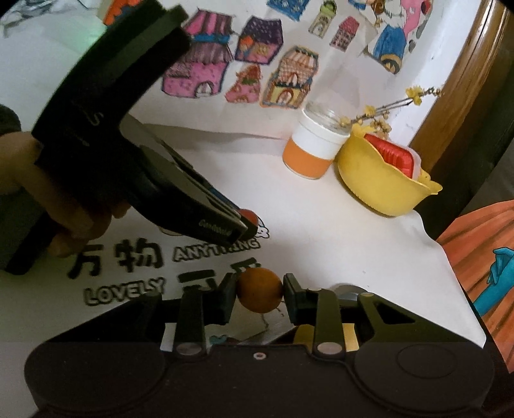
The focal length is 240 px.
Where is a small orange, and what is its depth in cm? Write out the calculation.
Location: (259, 288)
Opposite edges: (259, 267), (259, 313)
Size in the image = 313 - 267 = 46 px
Physical size ≈ 2.7 cm
Distance from the camera = focal length * physical size / size in the image = 240 * 2.7 / 46 = 14.1 cm
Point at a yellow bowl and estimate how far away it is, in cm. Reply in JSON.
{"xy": [373, 180], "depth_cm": 33.2}
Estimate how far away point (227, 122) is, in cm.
29.5
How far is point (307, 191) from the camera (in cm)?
34.4
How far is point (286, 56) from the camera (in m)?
0.257
